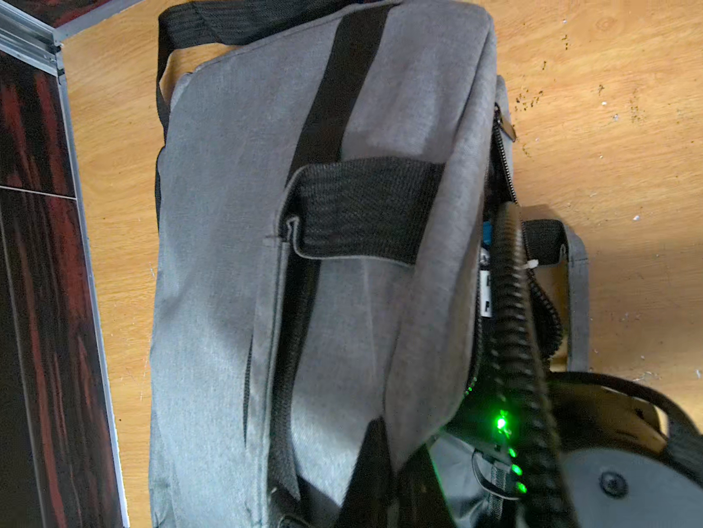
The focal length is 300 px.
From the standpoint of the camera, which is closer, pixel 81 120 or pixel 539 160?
pixel 539 160

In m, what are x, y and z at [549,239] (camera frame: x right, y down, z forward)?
(0.159, -0.018, 0.221)

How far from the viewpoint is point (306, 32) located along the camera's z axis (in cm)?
19.4

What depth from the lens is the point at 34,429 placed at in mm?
438

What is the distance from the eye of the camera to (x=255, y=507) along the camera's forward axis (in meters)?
0.14

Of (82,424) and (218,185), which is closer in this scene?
(218,185)

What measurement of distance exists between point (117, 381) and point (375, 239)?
0.46 m

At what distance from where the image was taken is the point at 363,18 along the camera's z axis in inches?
6.34

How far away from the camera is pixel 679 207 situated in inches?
8.07

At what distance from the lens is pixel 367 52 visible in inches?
5.82

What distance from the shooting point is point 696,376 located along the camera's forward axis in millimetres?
205

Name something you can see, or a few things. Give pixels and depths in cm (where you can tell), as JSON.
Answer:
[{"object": "top handle", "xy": [363, 206], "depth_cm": 10.7}, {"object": "zipper", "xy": [500, 151]}]

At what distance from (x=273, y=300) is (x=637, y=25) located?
1.091ft

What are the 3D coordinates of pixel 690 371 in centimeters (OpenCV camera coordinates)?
(26.9, 7.9, 20.6)

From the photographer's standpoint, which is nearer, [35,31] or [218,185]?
[218,185]

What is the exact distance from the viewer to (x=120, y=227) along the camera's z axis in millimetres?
400

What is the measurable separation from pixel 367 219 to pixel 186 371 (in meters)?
0.16

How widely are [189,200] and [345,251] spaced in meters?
0.18
